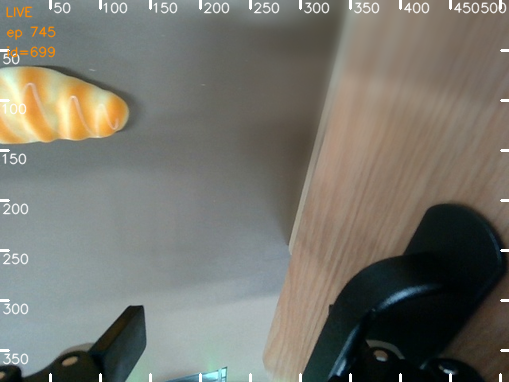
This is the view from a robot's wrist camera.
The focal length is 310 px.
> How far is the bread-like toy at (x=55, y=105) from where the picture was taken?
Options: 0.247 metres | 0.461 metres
0.247 metres
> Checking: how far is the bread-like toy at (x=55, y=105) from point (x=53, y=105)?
0.002 metres
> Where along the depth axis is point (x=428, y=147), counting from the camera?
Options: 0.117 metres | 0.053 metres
0.117 metres
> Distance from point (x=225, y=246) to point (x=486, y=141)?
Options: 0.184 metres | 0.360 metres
0.360 metres
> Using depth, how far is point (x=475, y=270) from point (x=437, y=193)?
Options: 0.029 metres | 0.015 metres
0.029 metres
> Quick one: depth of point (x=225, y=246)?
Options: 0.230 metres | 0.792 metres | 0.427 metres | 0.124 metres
0.427 metres
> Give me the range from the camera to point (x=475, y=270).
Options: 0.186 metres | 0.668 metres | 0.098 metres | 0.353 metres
0.098 metres
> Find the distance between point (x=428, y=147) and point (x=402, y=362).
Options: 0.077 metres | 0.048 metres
0.077 metres
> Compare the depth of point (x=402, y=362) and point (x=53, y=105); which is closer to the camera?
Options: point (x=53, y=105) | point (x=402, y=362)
point (x=402, y=362)
